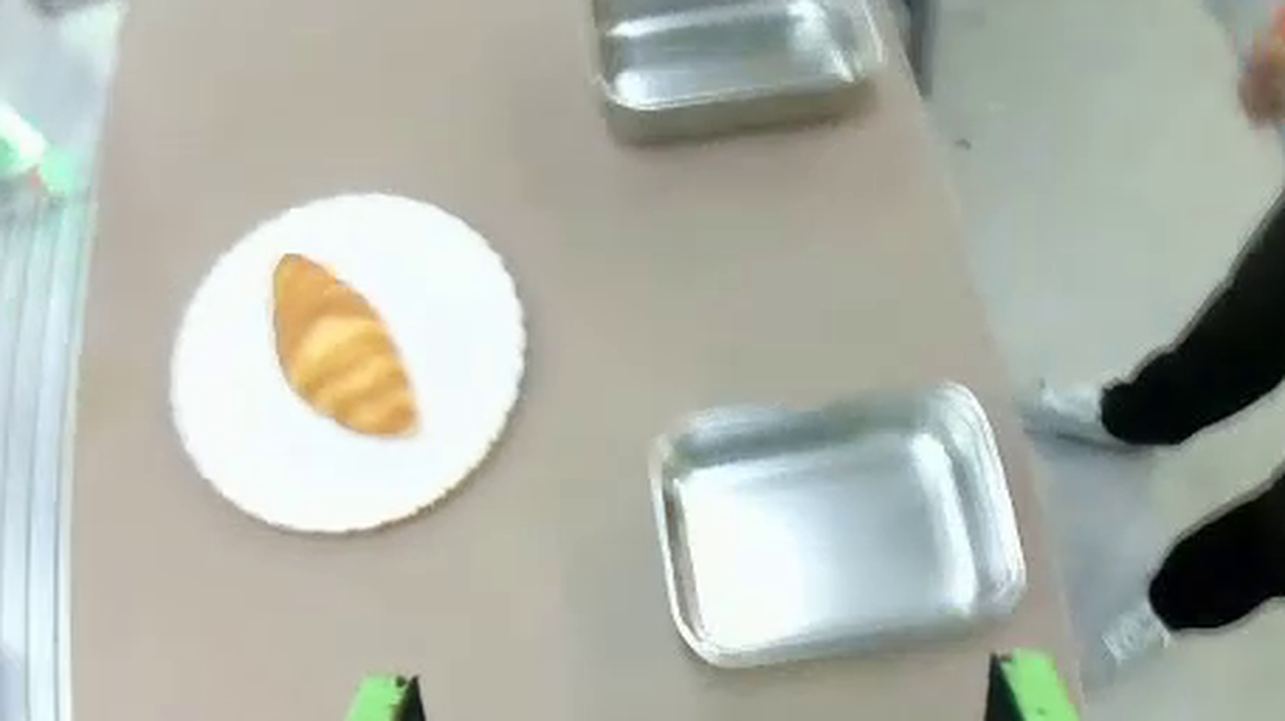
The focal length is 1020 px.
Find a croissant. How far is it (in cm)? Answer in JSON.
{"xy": [333, 347], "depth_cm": 56.6}
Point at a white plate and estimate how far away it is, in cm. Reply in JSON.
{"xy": [277, 460], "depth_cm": 58.1}
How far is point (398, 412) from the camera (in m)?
0.570
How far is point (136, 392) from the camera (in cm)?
60.8
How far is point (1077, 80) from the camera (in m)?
1.787
